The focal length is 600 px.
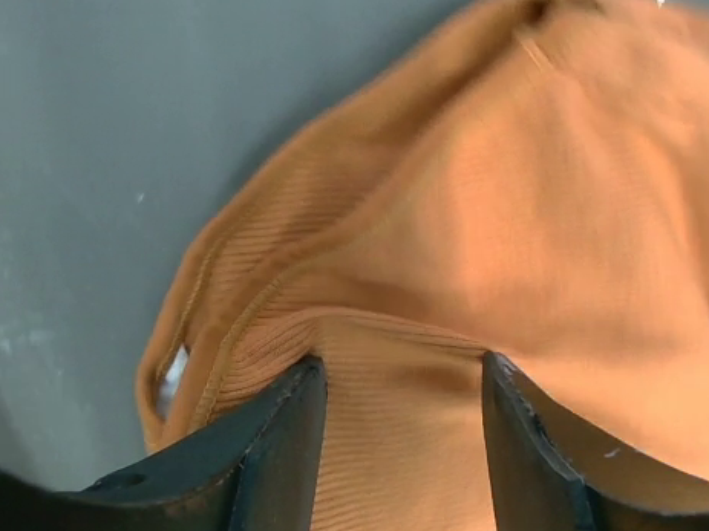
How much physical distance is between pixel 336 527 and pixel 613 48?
0.137m

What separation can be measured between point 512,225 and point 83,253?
9.9cm

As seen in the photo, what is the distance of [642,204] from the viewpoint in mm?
154

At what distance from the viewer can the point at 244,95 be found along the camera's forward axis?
13.6 cm

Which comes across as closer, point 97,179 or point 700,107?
point 97,179

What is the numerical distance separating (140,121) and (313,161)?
0.037 metres

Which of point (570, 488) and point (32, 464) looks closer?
point (570, 488)

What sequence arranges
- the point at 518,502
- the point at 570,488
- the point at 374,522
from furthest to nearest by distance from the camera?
the point at 374,522
the point at 518,502
the point at 570,488

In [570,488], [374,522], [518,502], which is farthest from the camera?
[374,522]

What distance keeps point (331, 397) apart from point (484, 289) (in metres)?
0.046

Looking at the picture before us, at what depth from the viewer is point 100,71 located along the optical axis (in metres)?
0.128

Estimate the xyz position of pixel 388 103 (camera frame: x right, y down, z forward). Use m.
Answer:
(0.008, -0.037, 0.139)

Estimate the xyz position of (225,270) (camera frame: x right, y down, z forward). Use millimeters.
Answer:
(-29, 1, 137)

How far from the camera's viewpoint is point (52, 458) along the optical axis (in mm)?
140

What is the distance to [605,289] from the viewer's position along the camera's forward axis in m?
0.153

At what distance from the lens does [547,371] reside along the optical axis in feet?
0.502

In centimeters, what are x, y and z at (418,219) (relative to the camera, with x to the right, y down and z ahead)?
(1.5, -1.1, 14.1)

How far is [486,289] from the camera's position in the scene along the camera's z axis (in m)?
0.147

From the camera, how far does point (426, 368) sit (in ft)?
0.490

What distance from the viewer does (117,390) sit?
0.462 feet

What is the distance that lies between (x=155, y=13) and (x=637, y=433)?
0.160 m

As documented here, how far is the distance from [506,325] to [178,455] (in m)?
0.090
